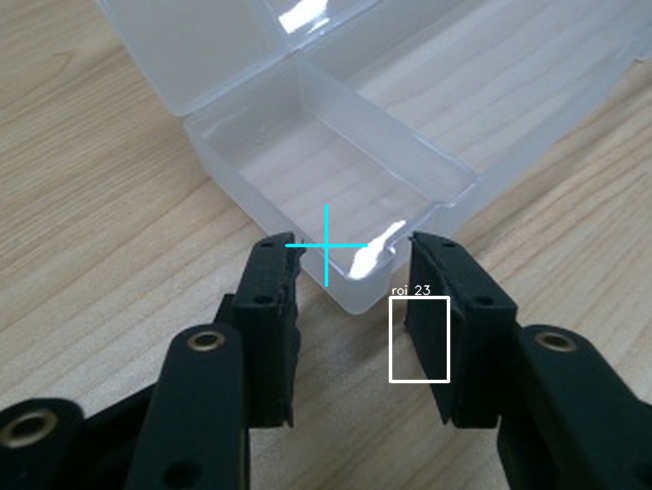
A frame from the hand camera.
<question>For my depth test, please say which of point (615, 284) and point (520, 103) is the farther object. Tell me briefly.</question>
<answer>I'd go with point (520, 103).</answer>
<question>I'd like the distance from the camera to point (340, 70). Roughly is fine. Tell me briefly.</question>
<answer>Somewhere near 159 millimetres.</answer>
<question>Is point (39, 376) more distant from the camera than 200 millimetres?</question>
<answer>No</answer>
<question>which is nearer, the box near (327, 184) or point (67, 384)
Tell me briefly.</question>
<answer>Pretty sure it's point (67, 384).</answer>
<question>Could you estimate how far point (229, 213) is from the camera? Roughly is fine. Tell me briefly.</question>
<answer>Approximately 131 millimetres.</answer>
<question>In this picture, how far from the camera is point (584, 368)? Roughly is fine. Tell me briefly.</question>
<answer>62 millimetres or so.</answer>
